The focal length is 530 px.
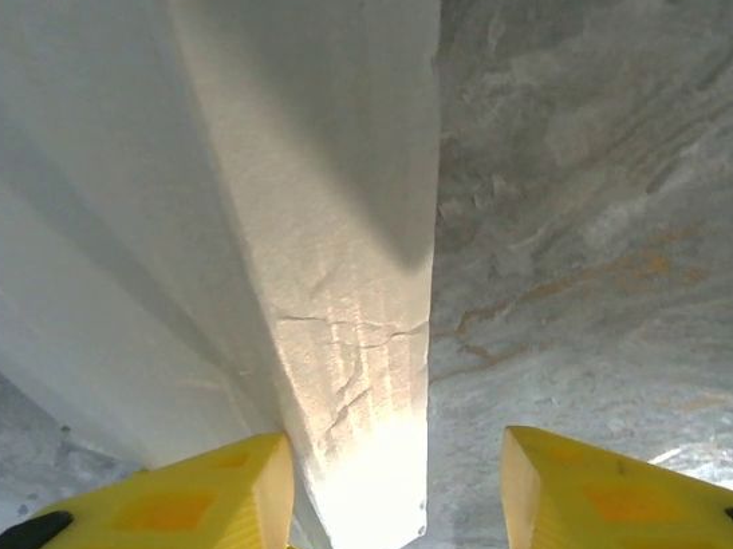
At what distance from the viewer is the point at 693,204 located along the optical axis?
84 mm

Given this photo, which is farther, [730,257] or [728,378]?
[728,378]

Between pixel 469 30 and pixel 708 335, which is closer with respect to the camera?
pixel 469 30

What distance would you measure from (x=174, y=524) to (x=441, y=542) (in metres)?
0.231

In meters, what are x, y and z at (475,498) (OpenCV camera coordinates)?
(0.044, 0.091, 0.212)

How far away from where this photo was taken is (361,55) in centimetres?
8.1

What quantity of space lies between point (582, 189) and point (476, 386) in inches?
2.95

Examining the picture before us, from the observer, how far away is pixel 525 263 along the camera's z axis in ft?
0.349

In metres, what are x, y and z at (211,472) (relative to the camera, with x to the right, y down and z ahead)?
(-0.022, 0.028, 0.077)

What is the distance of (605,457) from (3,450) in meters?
0.531

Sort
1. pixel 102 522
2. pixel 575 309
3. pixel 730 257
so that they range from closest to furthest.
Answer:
pixel 102 522
pixel 730 257
pixel 575 309

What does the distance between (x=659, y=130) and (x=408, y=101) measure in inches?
1.57

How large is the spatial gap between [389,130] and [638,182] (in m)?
0.043

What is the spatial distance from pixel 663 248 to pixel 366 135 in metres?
0.058

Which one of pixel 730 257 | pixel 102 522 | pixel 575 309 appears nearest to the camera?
pixel 102 522

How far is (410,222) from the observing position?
0.105 meters

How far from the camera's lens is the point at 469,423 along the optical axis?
166 millimetres

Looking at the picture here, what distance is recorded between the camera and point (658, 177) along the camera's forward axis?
0.083 m

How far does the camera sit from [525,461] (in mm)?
77

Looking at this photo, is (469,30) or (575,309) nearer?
(469,30)

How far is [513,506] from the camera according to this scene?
8.5 cm

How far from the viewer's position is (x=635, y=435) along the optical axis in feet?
0.462

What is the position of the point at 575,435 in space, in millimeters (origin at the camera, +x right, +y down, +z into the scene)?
(61, 47, 151)
